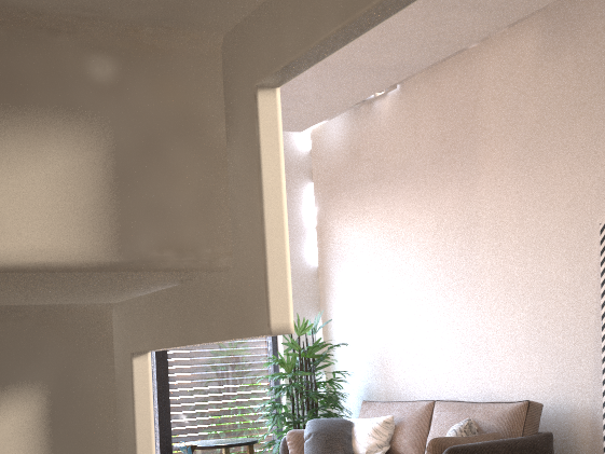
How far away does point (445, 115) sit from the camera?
755cm

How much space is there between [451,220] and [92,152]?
6.93 m

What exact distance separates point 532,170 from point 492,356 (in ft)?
4.58

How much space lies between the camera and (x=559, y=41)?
6453 mm

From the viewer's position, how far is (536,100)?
6.63 metres

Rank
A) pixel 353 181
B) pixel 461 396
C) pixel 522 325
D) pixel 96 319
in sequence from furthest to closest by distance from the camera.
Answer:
pixel 353 181, pixel 461 396, pixel 522 325, pixel 96 319

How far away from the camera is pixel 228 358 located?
8.92 meters

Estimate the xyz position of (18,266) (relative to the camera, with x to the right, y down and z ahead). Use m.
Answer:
(-0.18, 0.03, 0.62)

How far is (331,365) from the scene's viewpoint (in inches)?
357

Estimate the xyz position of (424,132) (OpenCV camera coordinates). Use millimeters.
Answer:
(992, -769, 7802)

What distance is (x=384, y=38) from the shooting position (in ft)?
21.6

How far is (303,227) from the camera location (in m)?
9.32

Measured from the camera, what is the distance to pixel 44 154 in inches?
24.9

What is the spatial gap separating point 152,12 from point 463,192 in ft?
22.3

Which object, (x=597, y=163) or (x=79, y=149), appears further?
(x=597, y=163)

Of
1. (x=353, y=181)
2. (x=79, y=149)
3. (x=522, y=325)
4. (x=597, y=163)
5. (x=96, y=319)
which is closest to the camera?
(x=79, y=149)

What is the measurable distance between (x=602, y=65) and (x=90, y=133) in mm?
5902

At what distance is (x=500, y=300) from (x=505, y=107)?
4.58 feet

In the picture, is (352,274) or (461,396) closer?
(461,396)

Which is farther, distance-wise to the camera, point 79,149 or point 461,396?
point 461,396

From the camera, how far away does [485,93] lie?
7120 mm

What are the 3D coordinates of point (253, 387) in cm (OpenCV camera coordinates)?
(-46, 152, 899)

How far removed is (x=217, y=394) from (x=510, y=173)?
358cm
